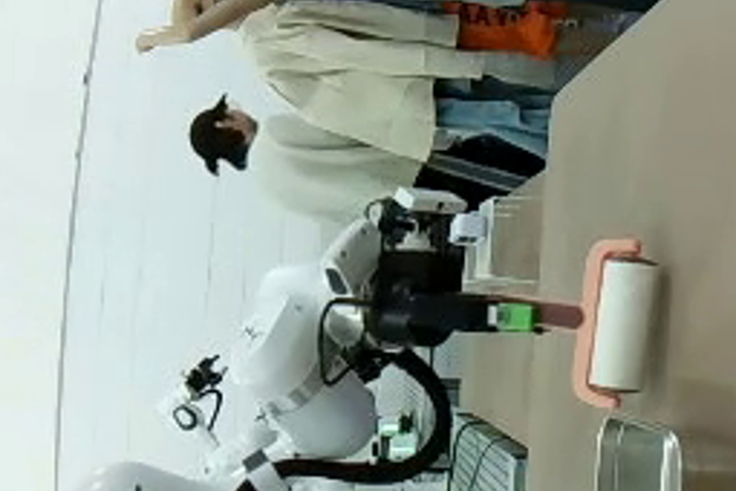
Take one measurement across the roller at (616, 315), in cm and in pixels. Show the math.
Real span ~ 13.6 cm
Edge pixels: (599, 407), (630, 242)
Span in the image = sqrt((630 - 599)**2 + (407 - 242)**2) = 168 px
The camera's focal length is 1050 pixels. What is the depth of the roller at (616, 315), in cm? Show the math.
Distance from the camera = focal length * real span / span in the image = 1050 * 13.6 / 168 = 85.0 cm
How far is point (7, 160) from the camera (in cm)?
386.3
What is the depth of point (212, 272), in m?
3.979
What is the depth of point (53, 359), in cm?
380.8
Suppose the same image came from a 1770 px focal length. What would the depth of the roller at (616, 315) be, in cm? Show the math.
Distance from the camera = focal length * real span / span in the image = 1770 * 13.6 / 168 = 143.3 cm
